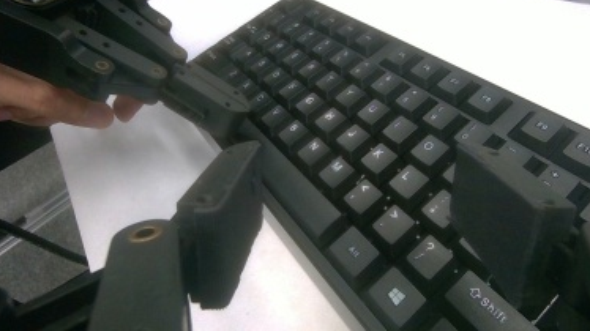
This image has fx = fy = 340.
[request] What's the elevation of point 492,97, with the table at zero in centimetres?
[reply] 2.3
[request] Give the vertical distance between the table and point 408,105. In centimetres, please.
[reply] 2.2
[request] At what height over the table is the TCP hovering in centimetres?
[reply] 6.5
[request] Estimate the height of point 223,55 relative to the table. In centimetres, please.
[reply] 1.9
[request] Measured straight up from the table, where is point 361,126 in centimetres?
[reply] 1.7
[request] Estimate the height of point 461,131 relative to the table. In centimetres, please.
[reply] 2.3
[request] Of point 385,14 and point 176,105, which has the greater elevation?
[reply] point 176,105
